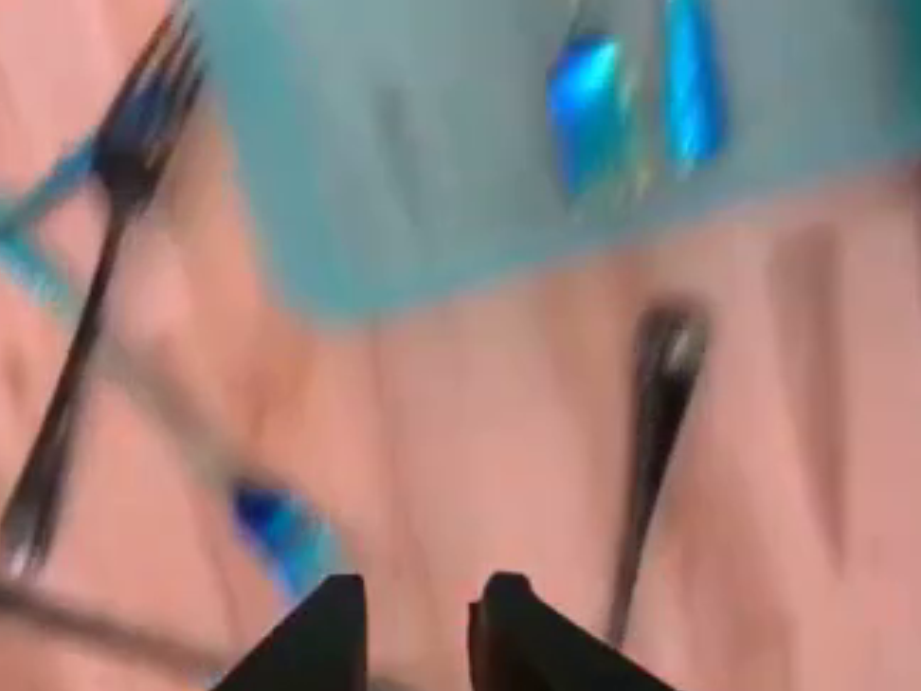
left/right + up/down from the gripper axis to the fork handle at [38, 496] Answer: Left by 11.7 centimetres, down by 7.5 centimetres.
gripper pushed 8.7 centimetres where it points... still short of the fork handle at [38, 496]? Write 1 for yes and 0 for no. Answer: 1
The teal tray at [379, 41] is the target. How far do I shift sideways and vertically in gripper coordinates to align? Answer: Right by 0.5 centimetres, up by 7.7 centimetres.
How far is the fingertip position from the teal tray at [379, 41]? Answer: Around 22.4 centimetres.
